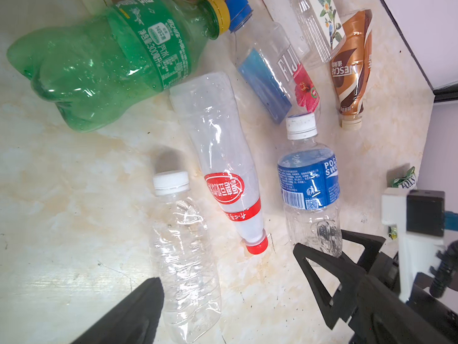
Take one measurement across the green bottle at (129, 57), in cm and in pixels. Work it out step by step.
Actual size ≈ 16.9 cm
Edge pixels: (34, 91), (236, 20)
Apparent size = sqrt((236 - 34)^2 + (91 - 20)^2) = 214 px
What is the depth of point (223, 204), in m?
0.221
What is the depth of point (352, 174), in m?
0.423
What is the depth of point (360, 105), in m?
0.342
